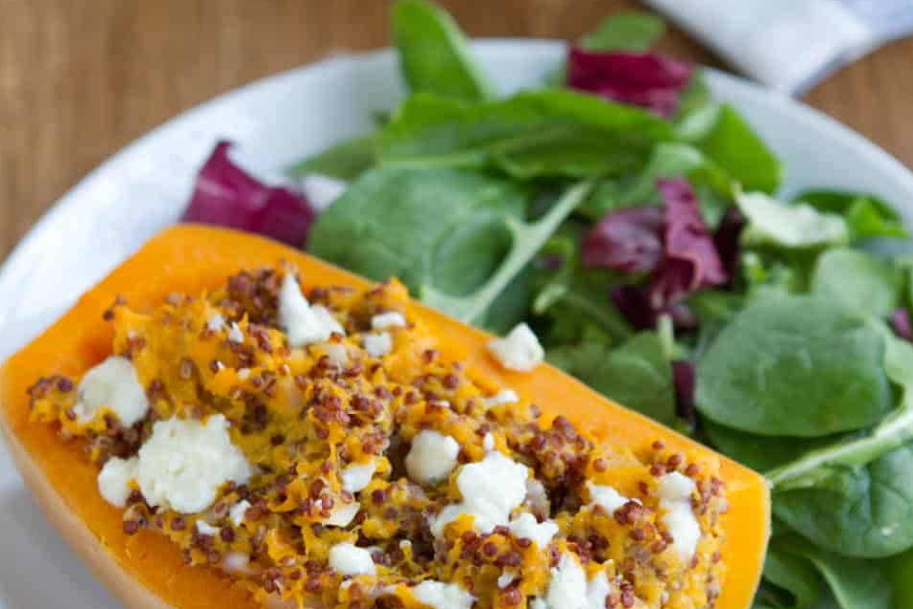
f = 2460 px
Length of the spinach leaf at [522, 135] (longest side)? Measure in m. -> 0.077m
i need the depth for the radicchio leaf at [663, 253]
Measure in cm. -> 61.7cm
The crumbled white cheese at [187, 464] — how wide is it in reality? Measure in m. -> 0.022m
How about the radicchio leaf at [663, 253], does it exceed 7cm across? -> no
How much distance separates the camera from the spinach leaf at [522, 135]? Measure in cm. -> 65.0cm
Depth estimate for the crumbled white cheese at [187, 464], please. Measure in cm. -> 52.4cm
